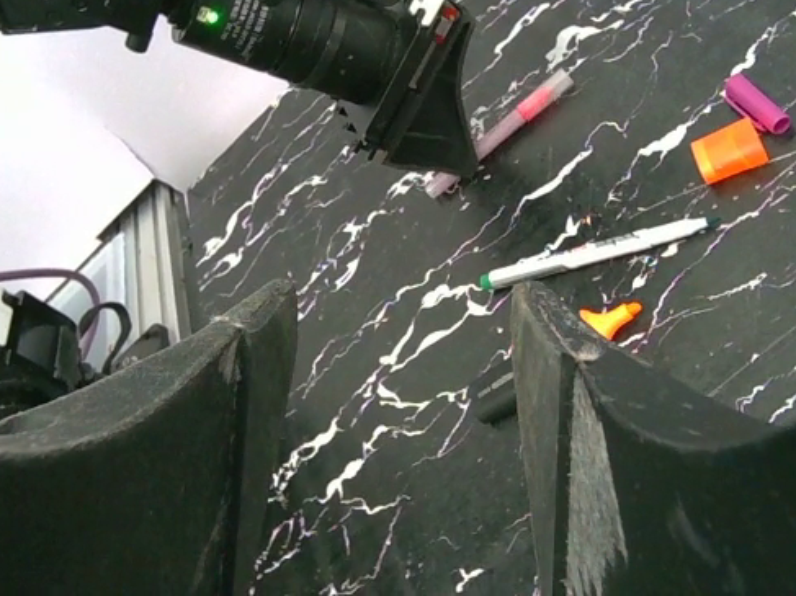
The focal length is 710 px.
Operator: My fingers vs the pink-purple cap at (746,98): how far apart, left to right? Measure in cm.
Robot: Right by 16.7cm.
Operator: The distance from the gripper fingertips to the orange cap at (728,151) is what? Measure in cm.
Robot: 25.3cm.
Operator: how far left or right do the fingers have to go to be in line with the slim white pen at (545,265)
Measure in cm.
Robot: Right by 6.8cm.
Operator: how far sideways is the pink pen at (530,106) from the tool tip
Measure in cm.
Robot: Right by 7.1cm.
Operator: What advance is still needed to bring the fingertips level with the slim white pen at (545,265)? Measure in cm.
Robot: 14.2cm.
